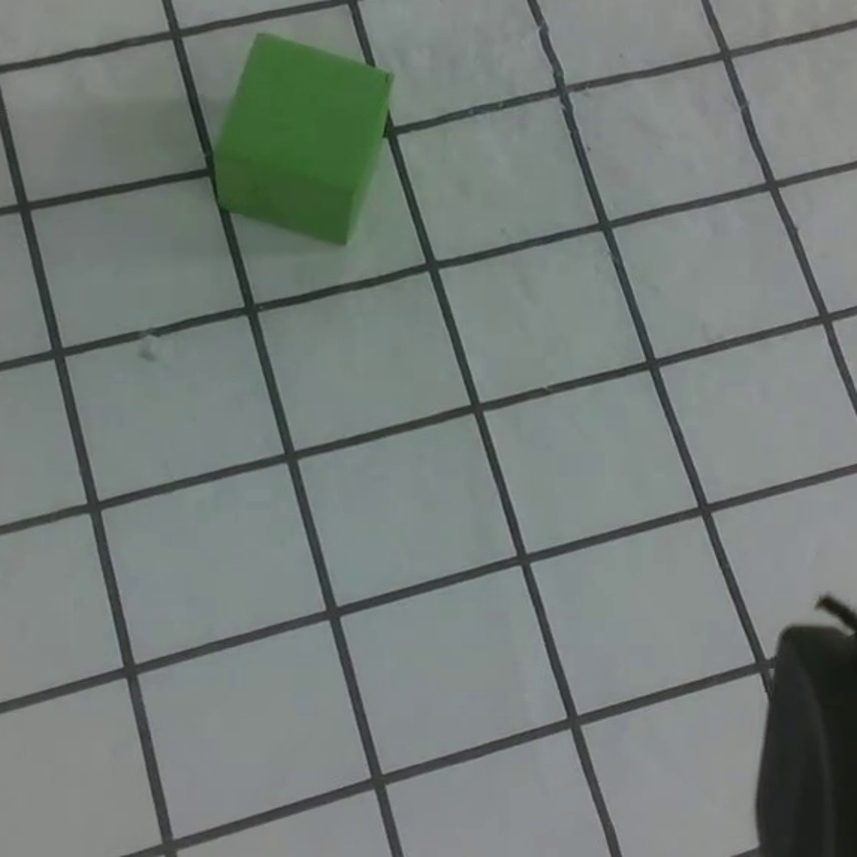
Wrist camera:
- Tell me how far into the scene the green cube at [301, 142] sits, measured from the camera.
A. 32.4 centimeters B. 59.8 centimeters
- A.
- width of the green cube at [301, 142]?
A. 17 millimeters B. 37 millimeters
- B.
